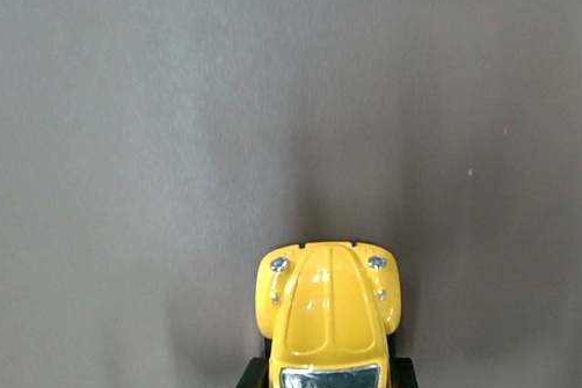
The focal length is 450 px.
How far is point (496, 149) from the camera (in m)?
0.158
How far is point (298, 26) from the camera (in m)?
0.147
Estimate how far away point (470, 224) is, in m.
0.161
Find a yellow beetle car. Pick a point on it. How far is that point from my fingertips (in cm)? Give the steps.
Where the fingertips would meet: pixel (330, 382), depth ≈ 16.4 cm
Yellow beetle car: pixel (327, 302), depth ≈ 13.3 cm
Forward = object depth - fingertip depth = 13.3 - 16.4 = -3.1 cm
Right of the fingertips ≈ 0.1 cm
Down from the fingertips ≈ -3.6 cm
Distance = √(forward² + right² + down²) = √((-3.1)² + 0.1² + (-3.6)²) = 4.8 cm
